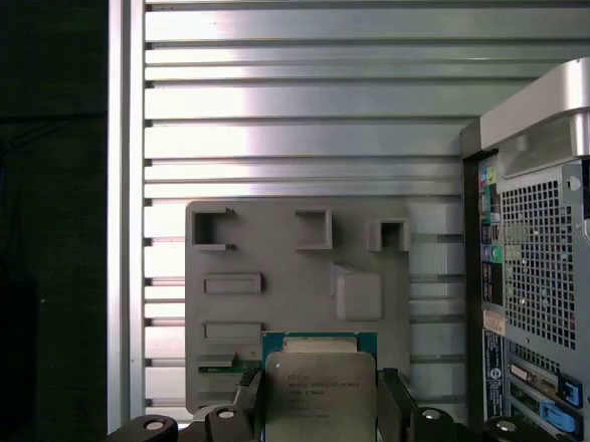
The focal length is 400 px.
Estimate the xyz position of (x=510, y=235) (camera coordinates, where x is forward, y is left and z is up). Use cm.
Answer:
(32.5, -17.7, -1.2)

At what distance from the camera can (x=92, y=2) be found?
1.26 metres

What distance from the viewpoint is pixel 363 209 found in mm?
390

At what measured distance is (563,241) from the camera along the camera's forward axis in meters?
0.26

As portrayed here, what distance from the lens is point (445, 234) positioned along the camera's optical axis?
39.5 centimetres

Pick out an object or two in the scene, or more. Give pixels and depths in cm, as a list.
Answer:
- cpu (320,395): 15.0 cm

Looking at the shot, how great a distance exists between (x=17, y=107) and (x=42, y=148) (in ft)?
0.51

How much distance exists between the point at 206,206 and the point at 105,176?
1.02m

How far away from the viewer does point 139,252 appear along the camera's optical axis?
395mm

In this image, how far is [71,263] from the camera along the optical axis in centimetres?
122.4

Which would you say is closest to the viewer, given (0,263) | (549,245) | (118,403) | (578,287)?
(578,287)

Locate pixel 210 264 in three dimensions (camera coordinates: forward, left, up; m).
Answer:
(0.388, 0.082, -0.043)

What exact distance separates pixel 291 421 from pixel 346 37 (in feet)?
1.21

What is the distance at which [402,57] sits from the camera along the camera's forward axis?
401mm

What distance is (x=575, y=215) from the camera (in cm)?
24.6

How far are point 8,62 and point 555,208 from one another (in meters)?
1.55

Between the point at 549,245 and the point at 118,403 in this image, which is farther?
the point at 118,403

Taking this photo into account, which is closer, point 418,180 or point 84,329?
point 418,180
